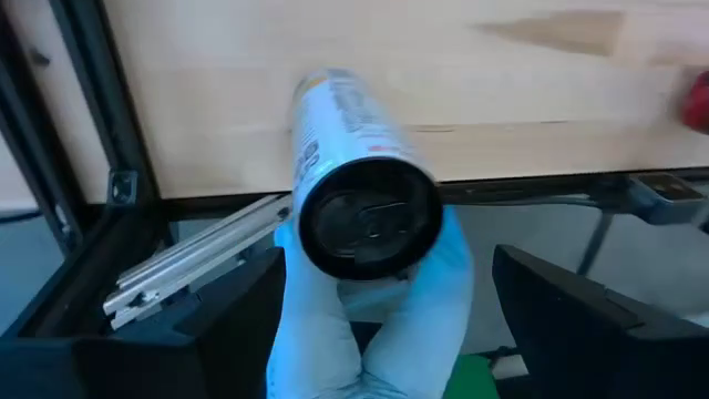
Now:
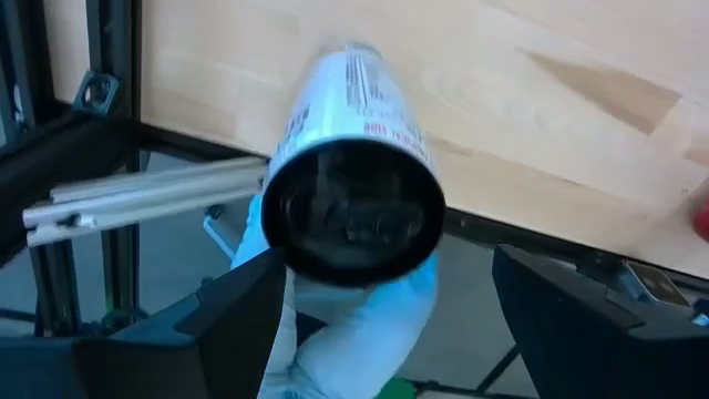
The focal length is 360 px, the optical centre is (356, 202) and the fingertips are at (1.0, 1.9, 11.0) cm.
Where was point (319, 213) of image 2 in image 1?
[344, 225]
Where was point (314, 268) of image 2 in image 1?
[351, 272]
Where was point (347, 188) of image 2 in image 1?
[362, 200]
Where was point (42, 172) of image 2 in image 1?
[105, 267]
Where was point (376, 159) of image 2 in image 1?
[379, 171]
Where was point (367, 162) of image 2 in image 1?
[373, 175]
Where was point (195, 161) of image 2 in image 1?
[219, 217]
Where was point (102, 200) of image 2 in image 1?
[156, 274]
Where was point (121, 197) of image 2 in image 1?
[170, 268]
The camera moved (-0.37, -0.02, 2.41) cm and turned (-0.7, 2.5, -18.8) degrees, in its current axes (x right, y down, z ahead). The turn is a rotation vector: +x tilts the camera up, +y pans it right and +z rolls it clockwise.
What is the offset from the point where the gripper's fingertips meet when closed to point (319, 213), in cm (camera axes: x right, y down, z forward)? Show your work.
Match in image 1: (344, 225)
Lens distortion: small
With the camera's turn undone = (344, 225) rotated by (0.7, -2.5, 18.8) degrees = (322, 213)
Parallax in x = 322 − 319 = 3 px, too small to triangulate
Estimated depth ≈ 11.3 cm
Right of the camera = (x − centre x) × depth ÷ focal length = (319 − 356) × 11.3 ÷ 360 = -1.2 cm
Down from the camera = (y − centre y) × depth ÷ focal length = (213 − 202) × 11.3 ÷ 360 = 0.3 cm
Offset = (right, down, depth) − fingertips = (-1.2, 0.3, 11.3) − (1.0, 1.9, 11.0) = (-2.2, -1.6, 0.3) cm
Between the fingers? maybe
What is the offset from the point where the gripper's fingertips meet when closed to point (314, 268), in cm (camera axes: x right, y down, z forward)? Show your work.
Match in image 1: (351, 272)
Lens distortion: small, but the parallax is too slight for a reliable depth
Estimated depth ≈ 11.7 cm
Right of the camera = (x − centre x) × depth ÷ focal length = (314 − 356) × 11.7 ÷ 360 = -1.4 cm
Down from the camera = (y − centre y) × depth ÷ focal length = (268 − 202) × 11.7 ÷ 360 = 2.1 cm
Offset = (right, down, depth) − fingertips = (-1.4, 2.1, 11.7) − (1.0, 1.9, 11.0) = (-2.4, 0.2, 0.7) cm
Between the fingers? maybe
